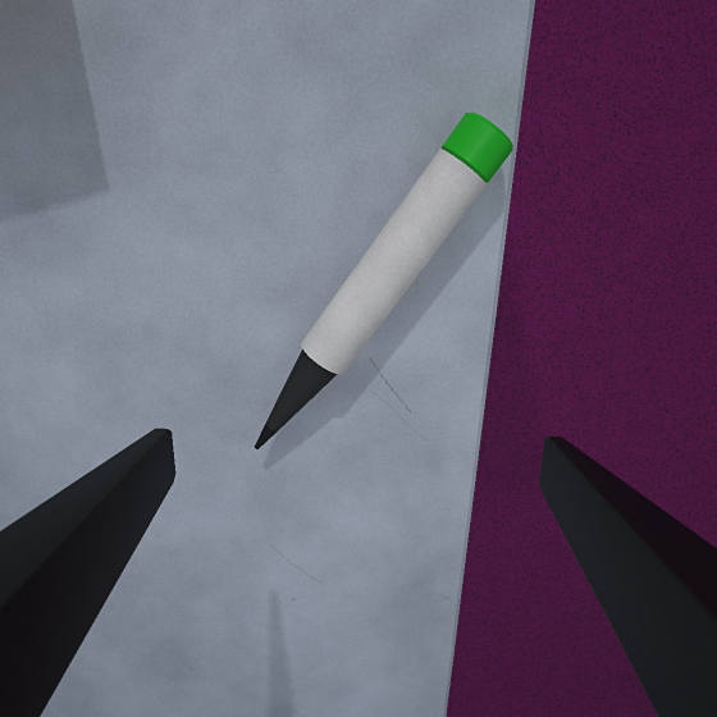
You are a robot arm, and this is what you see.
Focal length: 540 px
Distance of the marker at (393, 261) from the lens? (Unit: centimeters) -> 16.4 cm
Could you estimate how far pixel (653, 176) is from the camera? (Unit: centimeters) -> 94.2 cm
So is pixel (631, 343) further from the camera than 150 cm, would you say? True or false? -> False
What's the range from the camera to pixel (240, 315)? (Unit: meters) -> 0.188 m
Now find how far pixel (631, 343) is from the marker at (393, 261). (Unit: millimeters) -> 1024 mm
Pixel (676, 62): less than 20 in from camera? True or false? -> False
